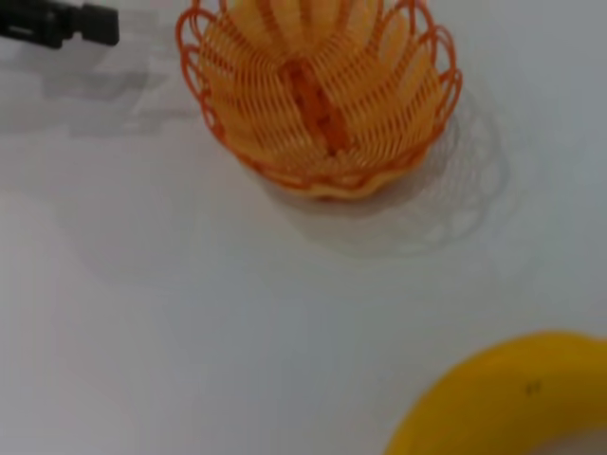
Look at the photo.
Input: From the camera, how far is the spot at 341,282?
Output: Approximately 255 mm.
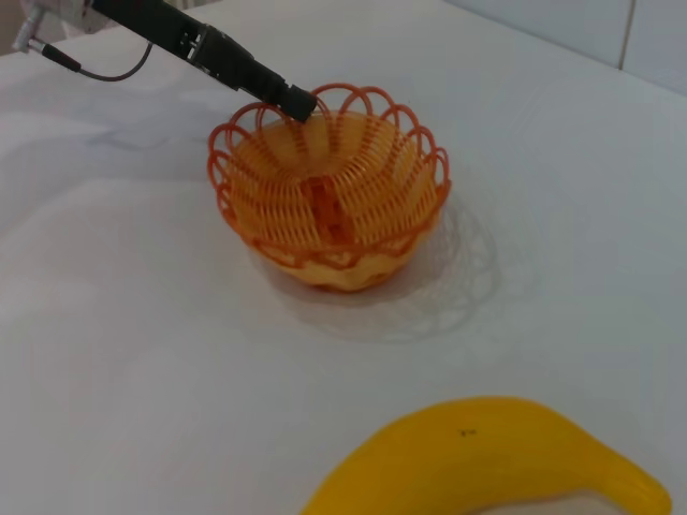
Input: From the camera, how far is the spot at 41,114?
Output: Approximately 533 mm.
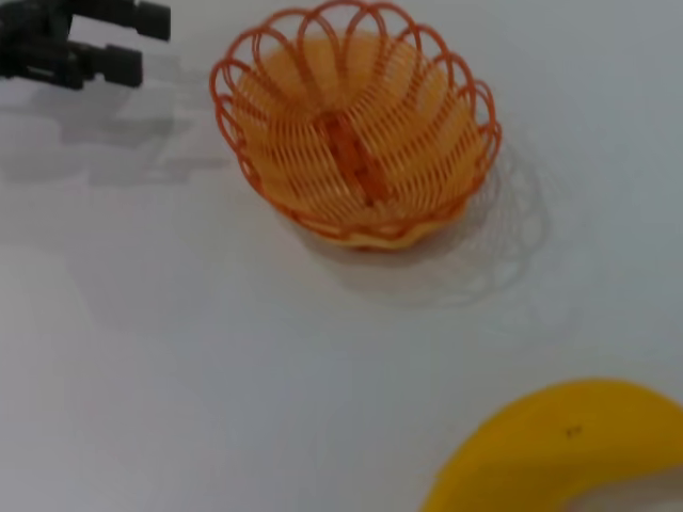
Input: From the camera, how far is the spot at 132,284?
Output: Approximately 311 mm.
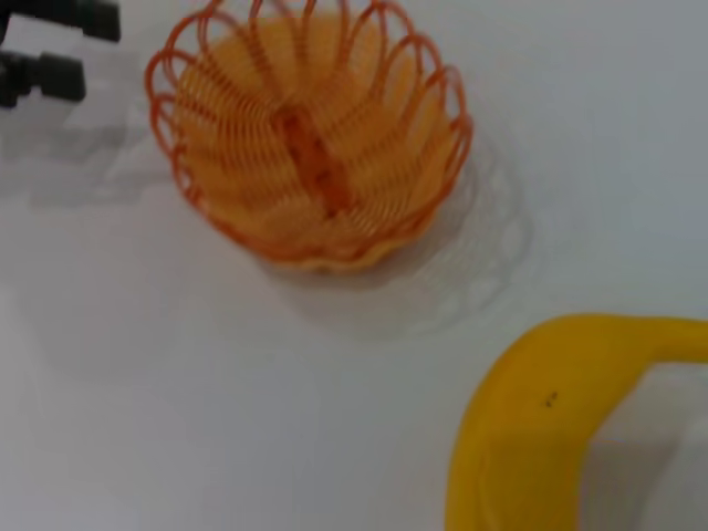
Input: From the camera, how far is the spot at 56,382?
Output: Approximately 268 mm.
